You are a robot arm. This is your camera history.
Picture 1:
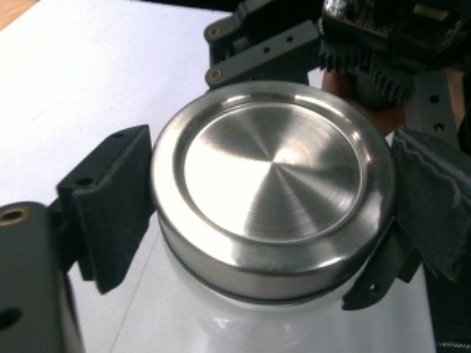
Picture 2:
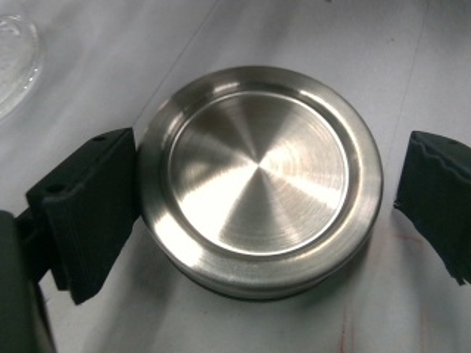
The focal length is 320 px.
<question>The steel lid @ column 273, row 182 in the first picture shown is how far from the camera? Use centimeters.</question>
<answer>8.6</answer>
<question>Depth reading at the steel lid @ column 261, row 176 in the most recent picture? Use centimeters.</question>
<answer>9.1</answer>
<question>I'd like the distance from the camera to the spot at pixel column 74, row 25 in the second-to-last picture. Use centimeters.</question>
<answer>44.6</answer>
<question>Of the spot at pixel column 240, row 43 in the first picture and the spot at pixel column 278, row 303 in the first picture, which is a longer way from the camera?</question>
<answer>spot at pixel column 240, row 43 in the first picture</answer>
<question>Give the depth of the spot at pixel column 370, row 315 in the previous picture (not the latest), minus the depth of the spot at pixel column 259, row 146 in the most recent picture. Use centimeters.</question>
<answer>11.4</answer>
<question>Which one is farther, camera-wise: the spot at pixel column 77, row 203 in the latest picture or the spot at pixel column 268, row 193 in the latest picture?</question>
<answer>spot at pixel column 268, row 193 in the latest picture</answer>
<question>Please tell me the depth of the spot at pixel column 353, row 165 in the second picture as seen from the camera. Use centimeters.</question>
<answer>9.1</answer>
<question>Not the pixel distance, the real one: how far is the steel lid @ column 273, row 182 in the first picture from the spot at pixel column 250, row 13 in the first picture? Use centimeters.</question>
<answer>8.3</answer>
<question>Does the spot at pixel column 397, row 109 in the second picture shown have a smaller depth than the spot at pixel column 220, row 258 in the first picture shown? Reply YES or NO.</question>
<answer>NO</answer>
